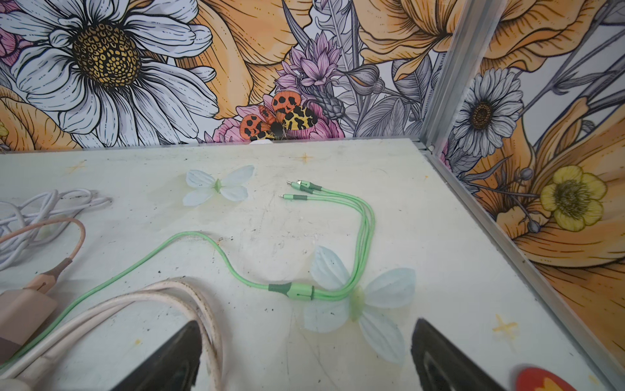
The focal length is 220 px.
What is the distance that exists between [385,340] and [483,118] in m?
0.36

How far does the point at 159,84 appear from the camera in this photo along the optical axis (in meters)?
0.38

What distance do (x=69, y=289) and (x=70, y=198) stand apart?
161 millimetres

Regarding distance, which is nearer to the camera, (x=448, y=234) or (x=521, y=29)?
(x=448, y=234)

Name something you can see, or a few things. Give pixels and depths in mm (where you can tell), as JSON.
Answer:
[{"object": "pale pink cord", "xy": [202, 305]}, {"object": "table", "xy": [270, 338], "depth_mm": 181}, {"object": "green three-headed cable", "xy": [365, 220]}]

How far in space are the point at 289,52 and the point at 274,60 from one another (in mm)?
27

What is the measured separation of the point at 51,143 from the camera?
16.93 inches

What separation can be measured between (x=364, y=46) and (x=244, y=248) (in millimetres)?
350

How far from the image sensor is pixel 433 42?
0.36 meters

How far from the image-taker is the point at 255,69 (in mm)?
370

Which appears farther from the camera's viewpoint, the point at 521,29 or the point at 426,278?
the point at 521,29

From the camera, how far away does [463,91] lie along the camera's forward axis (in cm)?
37.2

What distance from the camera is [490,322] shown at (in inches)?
7.40

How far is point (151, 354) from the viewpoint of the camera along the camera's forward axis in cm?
17.3

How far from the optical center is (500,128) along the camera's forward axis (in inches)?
12.45

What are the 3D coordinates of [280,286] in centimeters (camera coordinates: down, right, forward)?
(6.7, -2.3, 19.7)

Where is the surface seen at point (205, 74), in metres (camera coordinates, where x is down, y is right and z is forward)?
(-0.209, -0.170, 0.369)

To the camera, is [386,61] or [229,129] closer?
[386,61]
